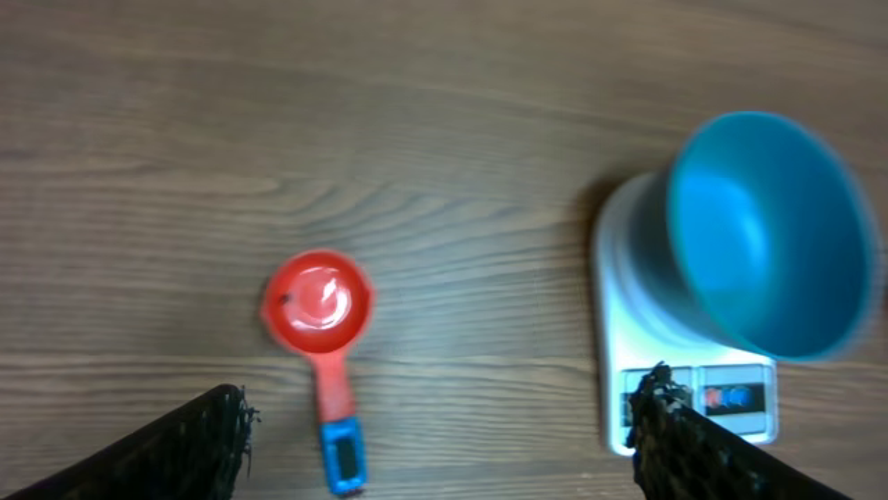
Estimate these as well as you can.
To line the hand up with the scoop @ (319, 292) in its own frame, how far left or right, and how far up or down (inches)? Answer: left 3.1; down 2.9
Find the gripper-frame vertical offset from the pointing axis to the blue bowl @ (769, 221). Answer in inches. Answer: down 2.5
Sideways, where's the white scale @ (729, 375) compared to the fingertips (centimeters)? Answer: right 22.6
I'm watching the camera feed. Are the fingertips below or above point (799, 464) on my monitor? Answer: Above.
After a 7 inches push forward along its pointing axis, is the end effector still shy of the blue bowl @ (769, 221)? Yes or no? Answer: Yes.
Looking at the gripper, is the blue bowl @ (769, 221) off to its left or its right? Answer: right
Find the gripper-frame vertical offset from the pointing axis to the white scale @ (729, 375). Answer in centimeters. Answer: down 17.4
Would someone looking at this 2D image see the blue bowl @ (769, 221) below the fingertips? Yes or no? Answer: No.
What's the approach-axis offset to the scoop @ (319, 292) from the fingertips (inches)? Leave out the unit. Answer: 6.7
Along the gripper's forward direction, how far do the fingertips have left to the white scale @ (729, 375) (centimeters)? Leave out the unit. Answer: 20.7
